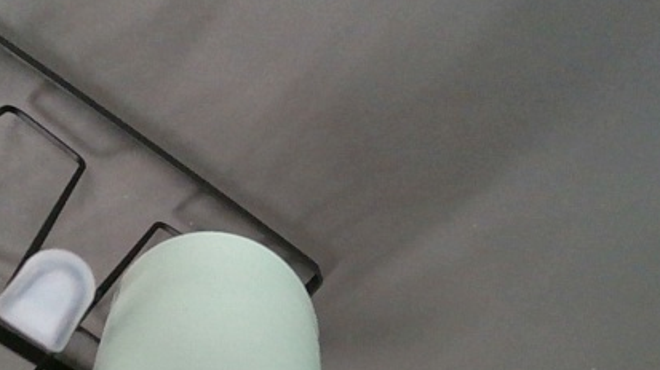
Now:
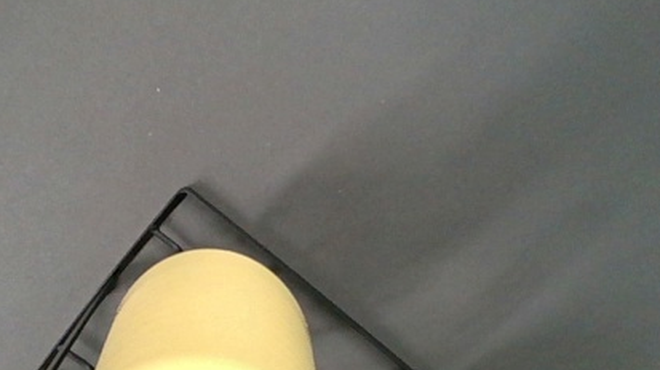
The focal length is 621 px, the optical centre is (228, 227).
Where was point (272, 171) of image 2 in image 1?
out of view
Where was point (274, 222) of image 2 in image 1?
[41, 31]
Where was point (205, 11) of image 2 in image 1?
out of view
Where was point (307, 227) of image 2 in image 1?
[80, 34]
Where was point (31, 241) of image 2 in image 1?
out of view
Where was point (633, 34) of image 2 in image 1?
out of view
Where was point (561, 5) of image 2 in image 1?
out of view
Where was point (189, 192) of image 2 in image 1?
out of view
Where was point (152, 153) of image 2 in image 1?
out of view
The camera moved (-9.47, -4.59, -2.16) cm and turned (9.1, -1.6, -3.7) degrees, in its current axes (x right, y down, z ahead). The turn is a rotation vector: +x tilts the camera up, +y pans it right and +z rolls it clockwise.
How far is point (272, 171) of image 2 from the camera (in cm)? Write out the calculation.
Match in image 1: out of view, so can't triangulate
Depth by eye ≈ 30.9 cm
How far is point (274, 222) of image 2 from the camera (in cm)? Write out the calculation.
Match in image 1: (41, 31)
Lens distortion: small
With the camera's turn undone = (41, 31) rotated by (-9.1, 1.6, 3.7) degrees = (76, 126)
Disparity in x = 76 - 274 = -198 px
Pixels from centre = 76 - 228 = -152 px
Depth = (focal length × move right - pixels from centre × move ahead) / disparity = (621 × (-9.47) - (-152) × (-2.16)) / (-198) = (-5880.87 - 328.32) / (-198) = -6209.19 / (-198) = 31.4 cm
